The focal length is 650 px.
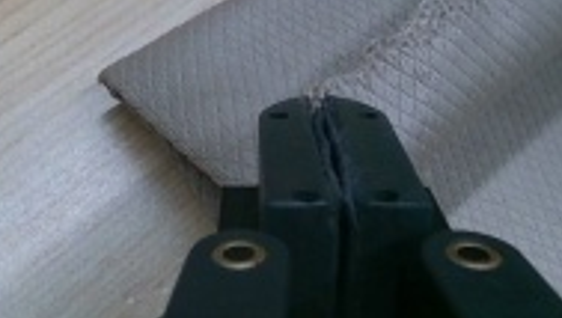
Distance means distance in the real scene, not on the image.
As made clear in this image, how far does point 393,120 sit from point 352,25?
4.0cm

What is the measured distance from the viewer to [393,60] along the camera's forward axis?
0.113 metres

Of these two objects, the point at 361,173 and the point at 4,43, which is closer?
the point at 361,173

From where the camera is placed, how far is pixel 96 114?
148 millimetres

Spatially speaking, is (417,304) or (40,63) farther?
(40,63)

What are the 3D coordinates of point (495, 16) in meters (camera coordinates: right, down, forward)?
(0.041, -0.027, 0.123)

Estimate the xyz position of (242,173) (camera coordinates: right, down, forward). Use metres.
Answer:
(-0.007, 0.003, 0.118)

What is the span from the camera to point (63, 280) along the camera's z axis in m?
0.132

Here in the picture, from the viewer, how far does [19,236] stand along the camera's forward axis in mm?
134

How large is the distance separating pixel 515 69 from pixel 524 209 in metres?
0.047

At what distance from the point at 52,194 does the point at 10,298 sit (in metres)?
0.023

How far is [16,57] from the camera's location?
150mm

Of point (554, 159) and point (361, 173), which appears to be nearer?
point (361, 173)

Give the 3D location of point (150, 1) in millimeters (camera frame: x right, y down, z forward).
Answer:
(-34, -41, 164)

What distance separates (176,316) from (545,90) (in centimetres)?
14.1

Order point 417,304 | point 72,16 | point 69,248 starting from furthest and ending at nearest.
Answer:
point 72,16
point 69,248
point 417,304

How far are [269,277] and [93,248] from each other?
0.078 meters

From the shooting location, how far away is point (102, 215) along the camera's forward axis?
0.457 feet

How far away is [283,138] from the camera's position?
95mm

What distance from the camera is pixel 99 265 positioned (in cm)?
13.5

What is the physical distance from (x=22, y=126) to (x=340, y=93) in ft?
0.248

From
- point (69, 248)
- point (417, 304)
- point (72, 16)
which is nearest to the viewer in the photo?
point (417, 304)

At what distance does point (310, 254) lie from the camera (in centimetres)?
8.0
